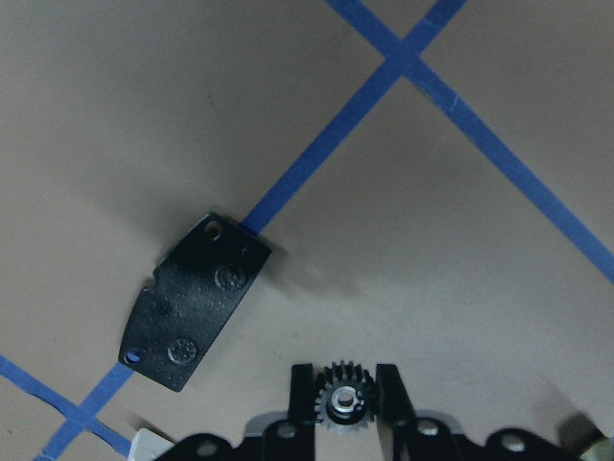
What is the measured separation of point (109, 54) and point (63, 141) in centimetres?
4.0

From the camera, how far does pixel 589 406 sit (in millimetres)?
232

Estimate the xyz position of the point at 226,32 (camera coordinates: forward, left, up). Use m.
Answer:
(0.174, 0.033, 0.077)

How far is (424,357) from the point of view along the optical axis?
218 millimetres

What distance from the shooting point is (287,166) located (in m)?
0.188

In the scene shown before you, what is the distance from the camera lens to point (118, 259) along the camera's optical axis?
0.631ft

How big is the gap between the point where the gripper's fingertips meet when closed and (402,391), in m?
0.030

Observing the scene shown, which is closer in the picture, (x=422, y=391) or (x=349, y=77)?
(x=349, y=77)

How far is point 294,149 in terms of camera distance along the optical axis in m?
0.186

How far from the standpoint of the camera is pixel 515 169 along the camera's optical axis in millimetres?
197

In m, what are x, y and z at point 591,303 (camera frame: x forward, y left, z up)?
(0.217, -0.138, -0.037)

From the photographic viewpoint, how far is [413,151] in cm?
19.1

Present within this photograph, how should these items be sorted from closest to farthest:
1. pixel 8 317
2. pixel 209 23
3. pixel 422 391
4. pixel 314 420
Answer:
pixel 314 420 → pixel 209 23 → pixel 8 317 → pixel 422 391

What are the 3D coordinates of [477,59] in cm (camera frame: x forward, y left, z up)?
(18.2, -6.8, 7.0)

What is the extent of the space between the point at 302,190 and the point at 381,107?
48 millimetres

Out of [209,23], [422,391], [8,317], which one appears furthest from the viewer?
[422,391]

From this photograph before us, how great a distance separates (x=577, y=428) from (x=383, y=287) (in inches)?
5.37

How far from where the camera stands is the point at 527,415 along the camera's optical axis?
232mm

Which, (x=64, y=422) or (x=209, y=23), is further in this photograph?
(x=64, y=422)

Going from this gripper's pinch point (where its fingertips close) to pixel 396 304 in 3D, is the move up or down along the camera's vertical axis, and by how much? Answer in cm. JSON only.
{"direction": "up", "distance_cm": 2.3}

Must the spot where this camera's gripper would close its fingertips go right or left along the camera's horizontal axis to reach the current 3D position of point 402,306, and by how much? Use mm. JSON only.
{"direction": "right", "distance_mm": 31}

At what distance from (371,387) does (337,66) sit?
0.403ft

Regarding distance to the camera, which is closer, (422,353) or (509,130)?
(509,130)

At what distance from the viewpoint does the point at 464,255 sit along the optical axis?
0.676 ft

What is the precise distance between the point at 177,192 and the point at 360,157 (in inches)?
3.09

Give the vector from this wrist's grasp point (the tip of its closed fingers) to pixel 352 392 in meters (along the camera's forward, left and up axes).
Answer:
(-0.010, -0.002, 0.003)
